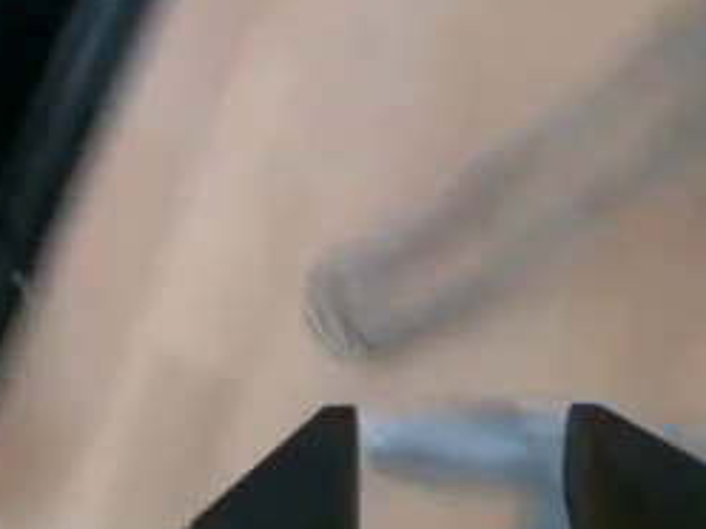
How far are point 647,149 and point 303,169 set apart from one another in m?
0.114

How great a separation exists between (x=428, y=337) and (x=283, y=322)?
0.049m

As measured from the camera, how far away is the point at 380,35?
332 mm

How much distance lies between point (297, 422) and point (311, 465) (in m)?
0.207

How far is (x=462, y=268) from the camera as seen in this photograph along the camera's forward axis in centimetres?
29.1

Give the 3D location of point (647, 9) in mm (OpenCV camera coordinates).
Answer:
(97, -83, 302)

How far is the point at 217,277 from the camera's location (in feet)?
1.037

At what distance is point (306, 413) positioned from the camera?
290mm

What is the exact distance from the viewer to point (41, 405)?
12.57 inches

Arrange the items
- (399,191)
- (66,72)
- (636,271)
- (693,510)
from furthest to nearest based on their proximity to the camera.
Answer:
(66,72), (399,191), (636,271), (693,510)

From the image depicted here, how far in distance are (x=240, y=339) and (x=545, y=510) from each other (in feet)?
0.367

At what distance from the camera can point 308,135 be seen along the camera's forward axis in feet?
1.067

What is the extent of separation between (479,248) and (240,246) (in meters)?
0.082

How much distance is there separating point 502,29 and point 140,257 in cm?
14.8

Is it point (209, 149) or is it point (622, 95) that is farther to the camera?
point (209, 149)

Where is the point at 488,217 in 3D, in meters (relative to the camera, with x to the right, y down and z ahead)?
(0.043, -0.015, 0.293)

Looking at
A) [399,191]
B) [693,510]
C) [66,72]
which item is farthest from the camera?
[66,72]

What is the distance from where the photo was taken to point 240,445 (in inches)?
11.51

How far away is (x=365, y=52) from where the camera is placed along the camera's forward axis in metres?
0.330

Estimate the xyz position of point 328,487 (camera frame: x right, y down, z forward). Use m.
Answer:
(-0.002, 0.020, 0.081)

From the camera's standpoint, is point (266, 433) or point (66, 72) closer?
point (266, 433)

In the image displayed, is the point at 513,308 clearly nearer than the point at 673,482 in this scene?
No

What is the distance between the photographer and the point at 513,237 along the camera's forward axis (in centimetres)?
28.9
